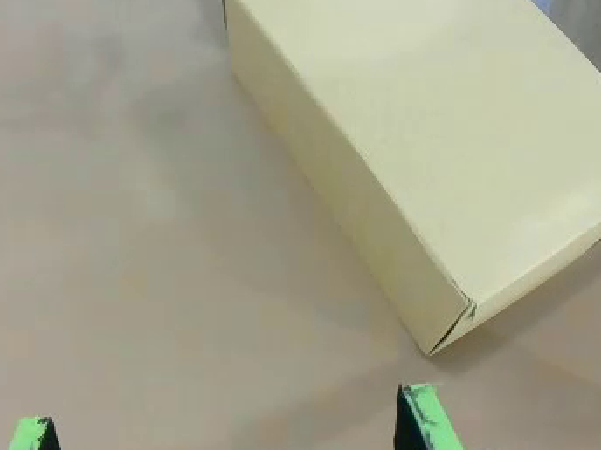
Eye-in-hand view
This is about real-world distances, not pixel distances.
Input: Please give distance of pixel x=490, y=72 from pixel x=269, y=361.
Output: Roughly 27.1 cm.
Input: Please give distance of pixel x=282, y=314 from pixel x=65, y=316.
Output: Roughly 17.3 cm.
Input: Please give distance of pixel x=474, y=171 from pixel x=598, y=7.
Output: Roughly 34.3 cm.
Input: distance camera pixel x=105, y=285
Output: Its depth is about 49.1 cm.
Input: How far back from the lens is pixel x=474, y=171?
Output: 40.5 cm from the camera.
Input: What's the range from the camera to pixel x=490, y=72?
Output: About 44.4 cm.
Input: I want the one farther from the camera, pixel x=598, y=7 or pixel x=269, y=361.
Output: Pixel x=598, y=7, I'd say.
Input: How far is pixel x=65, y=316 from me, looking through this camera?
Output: About 47.7 cm.
